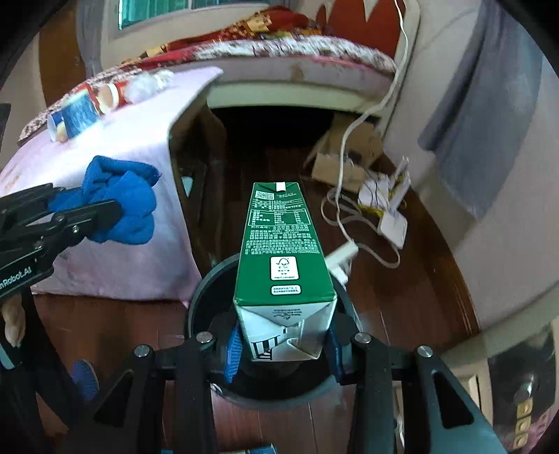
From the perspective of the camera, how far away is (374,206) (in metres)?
0.729

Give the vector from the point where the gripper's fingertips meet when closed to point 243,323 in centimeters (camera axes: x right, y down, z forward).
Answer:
(-1.6, -0.3, -4.9)

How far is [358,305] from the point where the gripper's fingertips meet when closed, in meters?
0.489

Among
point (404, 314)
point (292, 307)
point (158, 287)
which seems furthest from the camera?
point (404, 314)

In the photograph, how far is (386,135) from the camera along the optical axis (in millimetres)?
864

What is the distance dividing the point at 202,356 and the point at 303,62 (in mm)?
841

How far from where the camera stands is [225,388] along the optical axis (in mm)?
214

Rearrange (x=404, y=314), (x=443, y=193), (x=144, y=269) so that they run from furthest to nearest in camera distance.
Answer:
(x=443, y=193)
(x=404, y=314)
(x=144, y=269)

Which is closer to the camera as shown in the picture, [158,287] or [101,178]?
[101,178]

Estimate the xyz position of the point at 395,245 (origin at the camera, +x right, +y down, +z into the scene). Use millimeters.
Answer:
(383, 13, 654)

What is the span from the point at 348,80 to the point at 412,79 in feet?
0.957

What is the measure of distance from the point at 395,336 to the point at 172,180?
623mm

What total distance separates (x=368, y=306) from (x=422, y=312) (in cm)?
20.2

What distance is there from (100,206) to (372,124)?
103.3cm

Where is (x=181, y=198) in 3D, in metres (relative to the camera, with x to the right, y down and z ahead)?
(-0.136, -0.057, 0.264)

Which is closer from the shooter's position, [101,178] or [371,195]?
[101,178]

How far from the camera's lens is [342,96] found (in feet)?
2.274

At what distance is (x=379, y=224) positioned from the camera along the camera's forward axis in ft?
2.190

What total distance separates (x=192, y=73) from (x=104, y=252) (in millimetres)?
523

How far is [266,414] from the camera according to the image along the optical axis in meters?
0.372

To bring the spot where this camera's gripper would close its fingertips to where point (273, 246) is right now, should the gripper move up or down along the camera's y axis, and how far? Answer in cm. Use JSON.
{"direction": "up", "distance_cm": 3.4}

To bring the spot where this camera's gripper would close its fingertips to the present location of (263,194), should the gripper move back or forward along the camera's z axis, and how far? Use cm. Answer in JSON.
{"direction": "forward", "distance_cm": 1.9}

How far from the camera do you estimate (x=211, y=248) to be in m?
0.515

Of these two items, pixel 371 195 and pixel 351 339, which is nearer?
pixel 351 339

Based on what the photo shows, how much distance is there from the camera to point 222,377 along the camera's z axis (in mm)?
62

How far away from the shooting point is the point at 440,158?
454 mm

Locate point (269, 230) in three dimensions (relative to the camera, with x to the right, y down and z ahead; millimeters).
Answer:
(-6, -5, 108)
